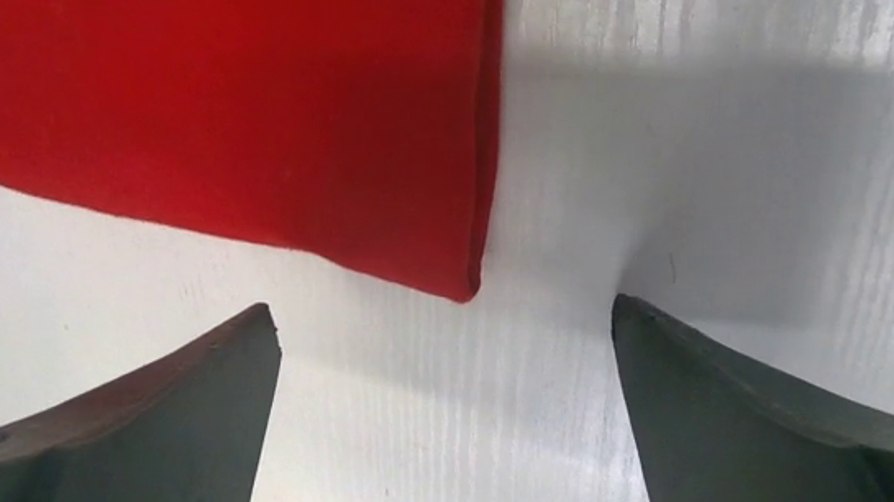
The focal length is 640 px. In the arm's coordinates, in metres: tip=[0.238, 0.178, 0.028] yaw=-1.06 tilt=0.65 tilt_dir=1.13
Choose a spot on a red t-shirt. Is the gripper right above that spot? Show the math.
Red t-shirt: pixel (220, 15)
Going straight down, the gripper lands at: (471, 288)
Offset right in the picture ~ -0.067 m
Offset up in the picture ~ 0.065 m
Picture right, in the arm's axes = (cos(yaw), sin(yaw)) = (cos(-1.06), sin(-1.06)) = (0.489, -0.872)
Picture up, in the arm's axes = (-sin(yaw), cos(yaw)) = (0.872, 0.489)
Move = offset right * picture right + offset up * picture up = -0.067 * (0.489, -0.872) + 0.065 * (0.872, 0.489) = (0.024, 0.090) m
Goal = tip + move = (0.238, 0.178) + (0.024, 0.090) = (0.262, 0.268) m
Length of the move = sqrt(0.024**2 + 0.090**2) = 0.093 m
Lined up (within 0.02 m)? 0.093 >= 0.02, so no
